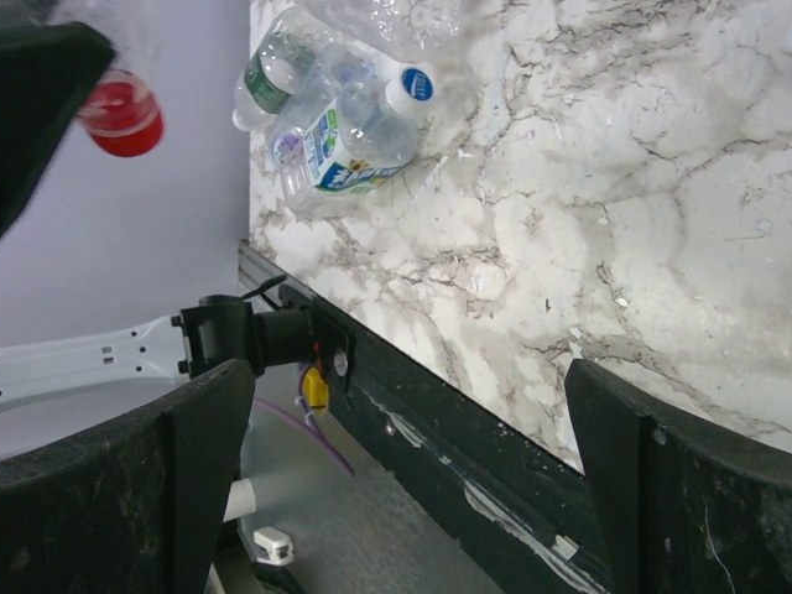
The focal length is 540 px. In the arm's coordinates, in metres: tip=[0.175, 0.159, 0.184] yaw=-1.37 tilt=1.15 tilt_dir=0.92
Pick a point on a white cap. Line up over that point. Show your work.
White cap: pixel (410, 87)
Spot straight below the gripper: (725, 313)
Error right in the image ≈ -0.197 m
Error up in the image ≈ 0.138 m
Image right, in the arm's axes = (cos(yaw), sin(yaw)) = (cos(-1.37), sin(-1.37)) = (0.199, -0.980)
Image up, in the arm's axes = (-sin(yaw), cos(yaw)) = (0.980, 0.199)
Move = error right × image right + error up × image up = -0.197 × (0.199, -0.980) + 0.138 × (0.980, 0.199) = (0.096, 0.221) m
Goal = tip + move = (0.175, 0.159) + (0.096, 0.221) = (0.271, 0.380) m
Length of the move = √(0.096² + 0.221²) = 0.241 m
Lined up before the move (within 0.02 m)? 0.241 ≥ 0.02, so no
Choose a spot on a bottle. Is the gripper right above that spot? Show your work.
Bottle: pixel (363, 136)
Spot straight below the gripper: (725, 313)
Error right in the image ≈ -0.239 m
Error up in the image ≈ 0.110 m
Image right, in the arm's axes = (cos(yaw), sin(yaw)) = (cos(-1.37), sin(-1.37)) = (0.199, -0.980)
Image up, in the arm's axes = (-sin(yaw), cos(yaw)) = (0.980, 0.199)
Move = error right × image right + error up × image up = -0.239 × (0.199, -0.980) + 0.110 × (0.980, 0.199) = (0.060, 0.256) m
Goal = tip + move = (0.175, 0.159) + (0.060, 0.256) = (0.235, 0.415) m
Length of the move = √(0.060² + 0.256²) = 0.263 m
Lined up (within 0.02 m)? 0.263 ≥ 0.02, so no
